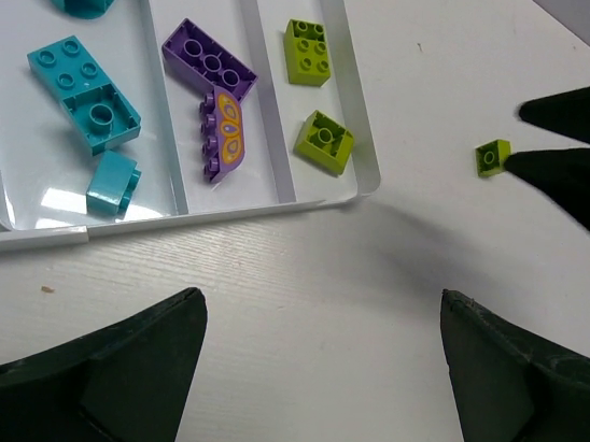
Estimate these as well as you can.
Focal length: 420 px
Which direction, left or right from the camera's perspective, does the studs-up yellow-green brick at <305, 38> travel if someone pushes it directly away from the purple brick at <199, 61>?
a: left b: right

b

To slide the purple brick at <199, 61> away from the centre of the photo, which side of it should I push, right or left?
a: right b: left

a

